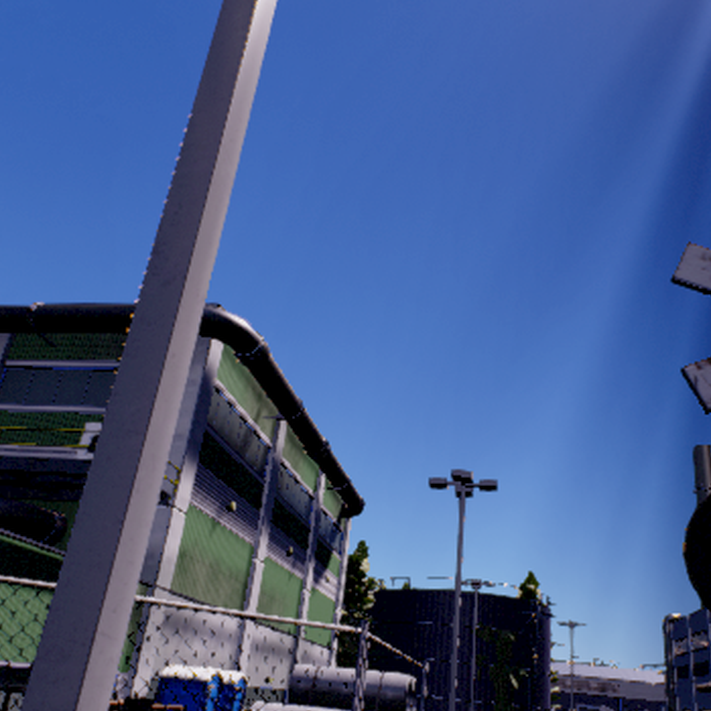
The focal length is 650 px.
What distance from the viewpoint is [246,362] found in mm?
23808

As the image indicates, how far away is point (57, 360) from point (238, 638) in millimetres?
12906

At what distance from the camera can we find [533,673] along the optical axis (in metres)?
55.5

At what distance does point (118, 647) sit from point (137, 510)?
0.43 meters

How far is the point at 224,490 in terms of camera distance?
2467 centimetres

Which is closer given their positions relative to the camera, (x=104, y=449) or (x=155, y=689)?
(x=104, y=449)

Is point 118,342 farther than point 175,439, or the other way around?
point 118,342

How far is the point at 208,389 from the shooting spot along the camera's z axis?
2300cm

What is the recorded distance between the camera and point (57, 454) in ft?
73.7

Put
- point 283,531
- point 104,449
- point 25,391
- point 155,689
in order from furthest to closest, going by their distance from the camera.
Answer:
point 283,531 → point 25,391 → point 155,689 → point 104,449

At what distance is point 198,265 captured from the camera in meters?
2.61

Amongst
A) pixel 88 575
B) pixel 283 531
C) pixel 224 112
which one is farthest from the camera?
pixel 283 531

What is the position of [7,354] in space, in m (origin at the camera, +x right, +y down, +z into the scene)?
(-12.89, 0.16, 24.94)

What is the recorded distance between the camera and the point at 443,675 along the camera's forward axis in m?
54.1

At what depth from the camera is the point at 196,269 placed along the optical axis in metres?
2.60

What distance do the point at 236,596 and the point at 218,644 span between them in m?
2.17

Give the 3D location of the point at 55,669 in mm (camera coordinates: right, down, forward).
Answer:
(-886, 938, 1879)

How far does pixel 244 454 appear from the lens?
2698cm

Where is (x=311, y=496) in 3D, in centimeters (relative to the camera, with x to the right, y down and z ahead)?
(-244, 811, 3594)

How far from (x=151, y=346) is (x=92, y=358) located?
23.5m

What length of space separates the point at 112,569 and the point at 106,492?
260 mm

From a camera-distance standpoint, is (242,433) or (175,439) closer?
(175,439)

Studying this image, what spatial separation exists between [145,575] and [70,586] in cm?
1930
